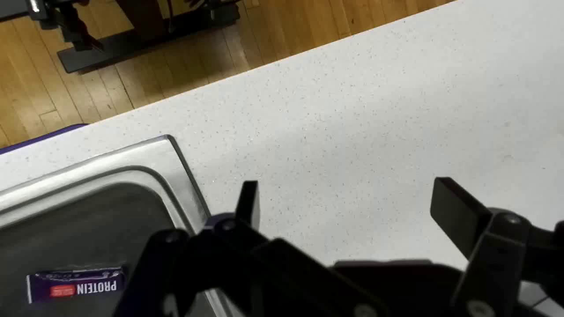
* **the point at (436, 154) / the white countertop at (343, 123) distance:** 18.1 centimetres
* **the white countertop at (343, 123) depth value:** 48.7 centimetres
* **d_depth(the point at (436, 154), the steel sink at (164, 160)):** 12.0 centimetres
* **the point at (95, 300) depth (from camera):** 54.9 centimetres
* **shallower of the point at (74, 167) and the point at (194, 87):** The point at (74, 167)
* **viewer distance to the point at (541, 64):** 57.4 centimetres
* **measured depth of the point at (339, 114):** 48.2 centimetres
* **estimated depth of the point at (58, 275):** 51.6 centimetres
